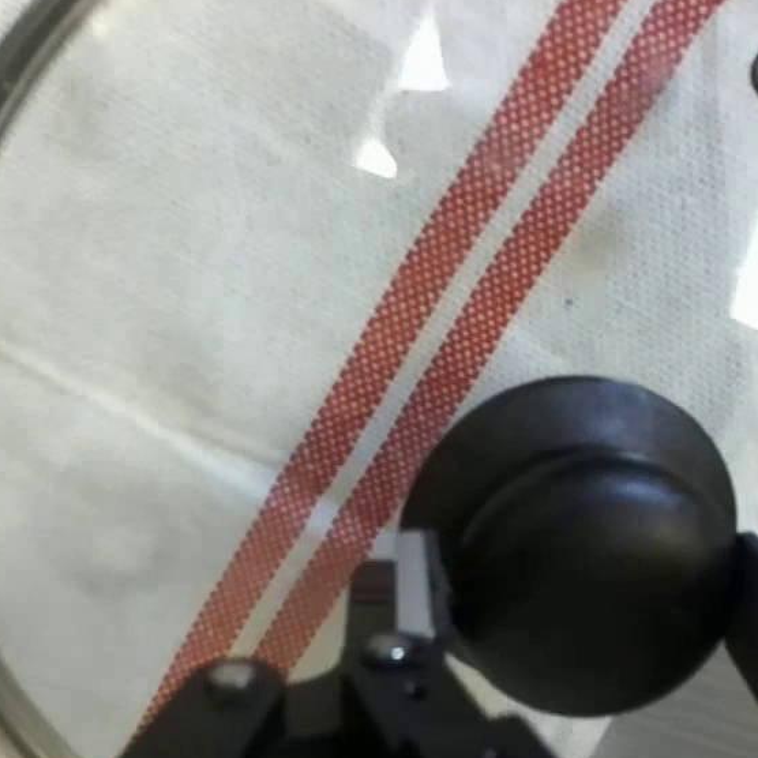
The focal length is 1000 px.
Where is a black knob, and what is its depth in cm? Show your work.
Location: (596, 578)
Edge pixels: (522, 385), (647, 703)
Size in the image = √((647 - 522)² + (703 - 385)²) = 342 px
True size ≈ 5.6 cm
Distance = focal length · true size / size in the image = 1000 · 5.6 / 342 = 16.4 cm
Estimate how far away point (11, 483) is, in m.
0.211
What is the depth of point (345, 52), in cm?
18.3
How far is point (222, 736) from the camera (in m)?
0.108
